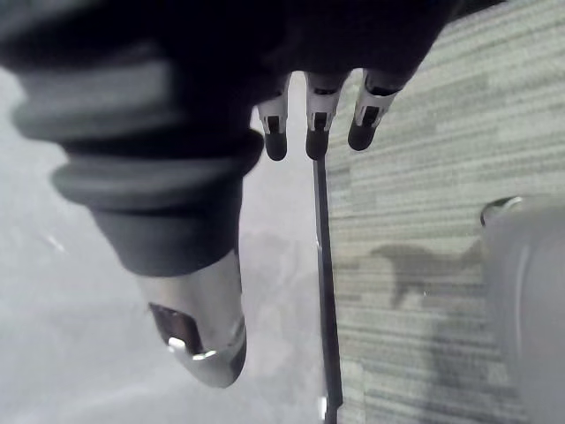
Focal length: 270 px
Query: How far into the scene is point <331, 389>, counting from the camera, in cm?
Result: 58.7
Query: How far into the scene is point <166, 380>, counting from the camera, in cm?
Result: 28.9
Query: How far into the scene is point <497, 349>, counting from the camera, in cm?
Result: 45.7
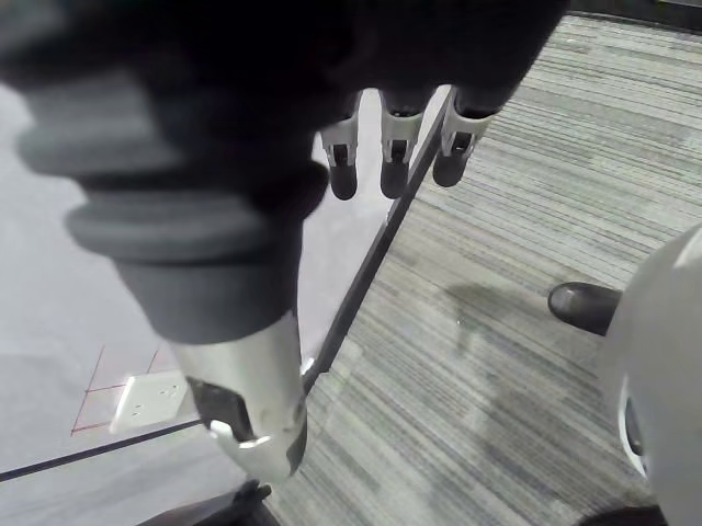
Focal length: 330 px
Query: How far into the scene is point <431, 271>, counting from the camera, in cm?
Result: 64.6
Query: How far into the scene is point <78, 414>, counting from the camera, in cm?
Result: 35.9
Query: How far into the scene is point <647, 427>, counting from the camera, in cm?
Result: 20.1
